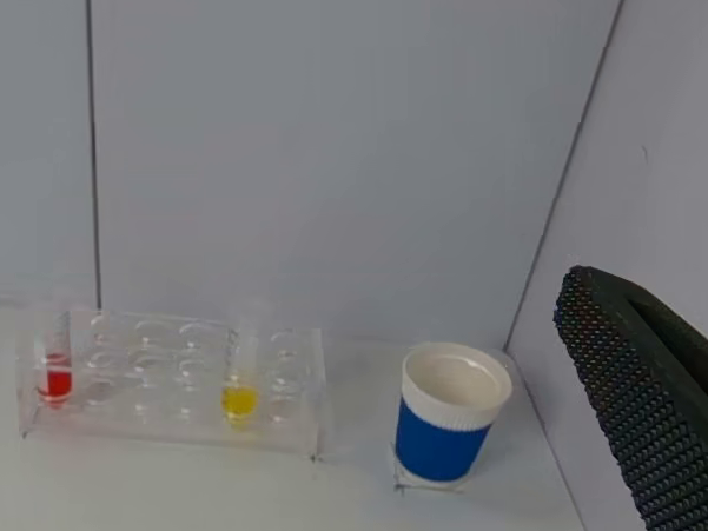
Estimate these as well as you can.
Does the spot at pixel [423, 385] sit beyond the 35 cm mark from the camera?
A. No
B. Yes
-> B.
